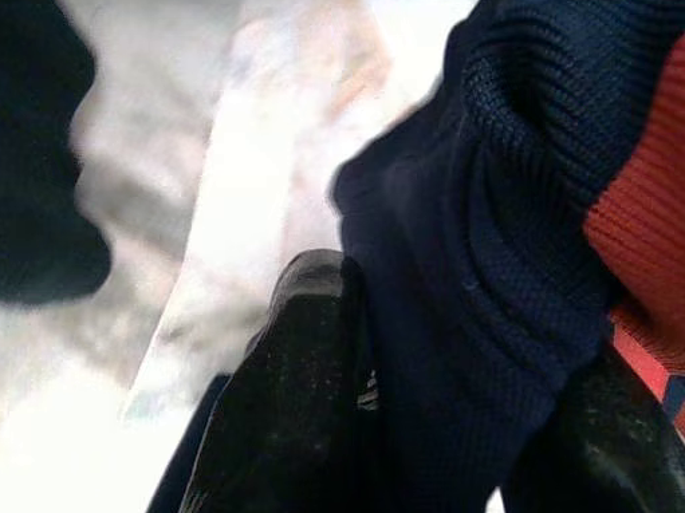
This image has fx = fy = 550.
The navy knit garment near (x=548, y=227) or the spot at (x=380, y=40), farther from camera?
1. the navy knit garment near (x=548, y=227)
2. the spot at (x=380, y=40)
2
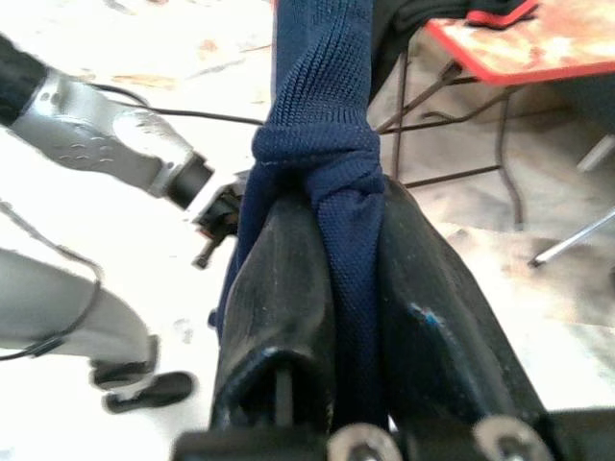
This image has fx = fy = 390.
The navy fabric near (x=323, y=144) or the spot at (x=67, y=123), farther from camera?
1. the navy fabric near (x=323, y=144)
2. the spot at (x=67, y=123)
2
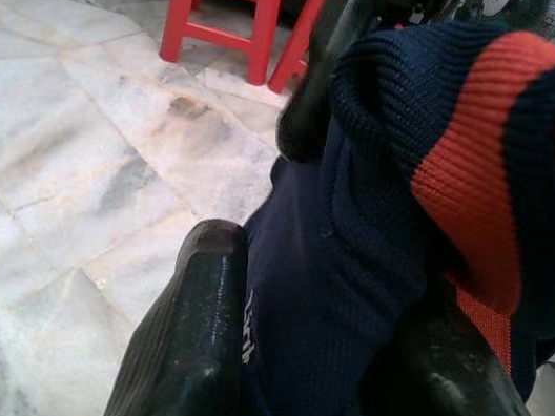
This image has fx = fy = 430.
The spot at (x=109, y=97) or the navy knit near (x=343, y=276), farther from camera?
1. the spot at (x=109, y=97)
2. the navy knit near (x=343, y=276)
1
